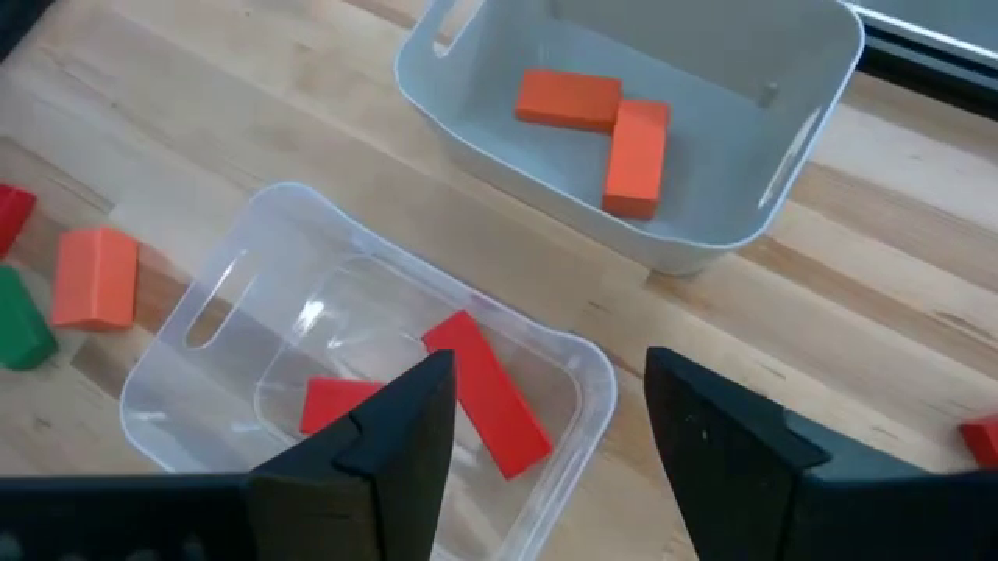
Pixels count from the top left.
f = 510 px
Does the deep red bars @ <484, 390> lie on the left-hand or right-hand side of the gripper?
Looks like left.
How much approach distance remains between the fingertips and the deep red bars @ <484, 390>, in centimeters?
The deep red bars @ <484, 390>: 13.5 cm.
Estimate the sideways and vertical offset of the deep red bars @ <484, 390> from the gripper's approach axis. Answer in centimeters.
You'd move 2.4 cm to the left and 9.2 cm down.
